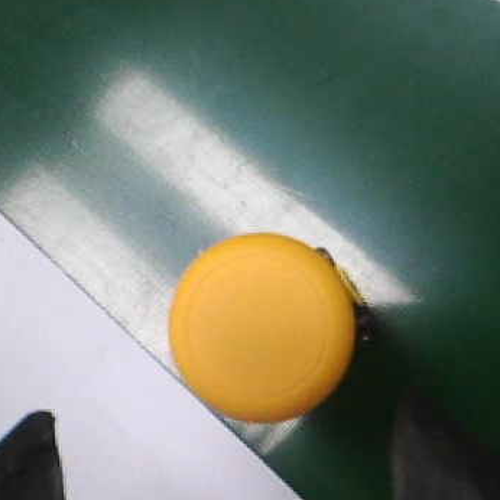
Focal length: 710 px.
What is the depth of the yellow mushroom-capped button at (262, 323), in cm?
12.5
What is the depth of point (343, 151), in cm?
21.6
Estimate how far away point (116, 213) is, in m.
0.229
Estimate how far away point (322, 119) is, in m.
0.218
